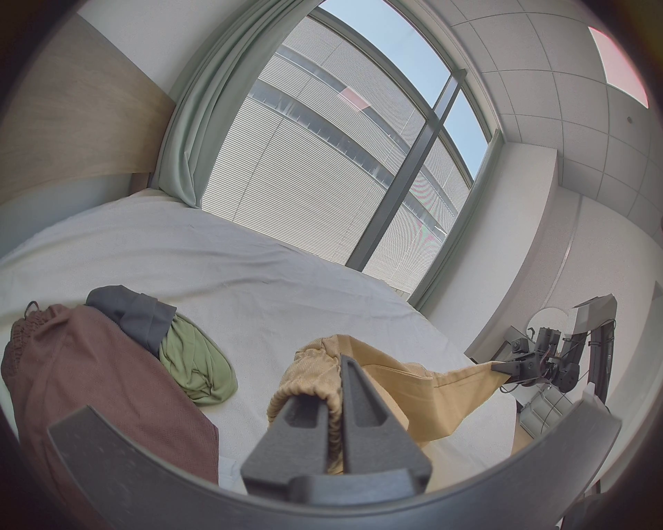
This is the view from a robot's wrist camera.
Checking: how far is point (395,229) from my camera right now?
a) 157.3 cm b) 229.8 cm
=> a
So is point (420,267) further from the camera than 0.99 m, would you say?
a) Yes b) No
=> a
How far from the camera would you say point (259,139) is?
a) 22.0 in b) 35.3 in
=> b
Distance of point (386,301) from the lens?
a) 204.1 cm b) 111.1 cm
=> b
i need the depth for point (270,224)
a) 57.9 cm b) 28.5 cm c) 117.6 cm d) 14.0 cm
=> c
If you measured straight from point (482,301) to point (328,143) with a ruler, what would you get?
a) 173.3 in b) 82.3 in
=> b
